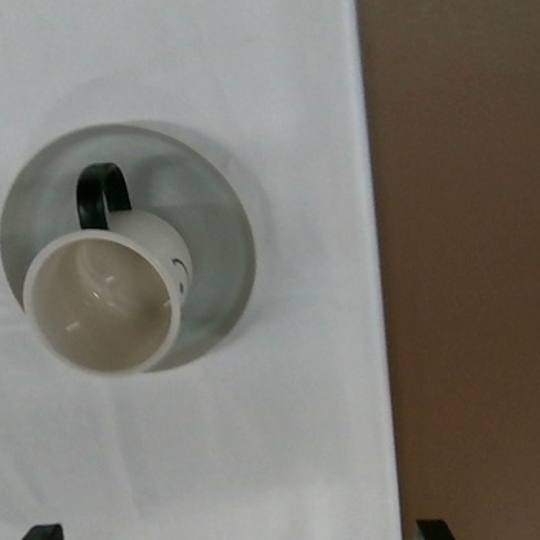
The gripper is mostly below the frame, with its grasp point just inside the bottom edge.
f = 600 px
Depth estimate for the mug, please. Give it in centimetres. approximately 44.5 cm
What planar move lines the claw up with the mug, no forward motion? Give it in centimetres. left 11.5 cm / up 4.9 cm
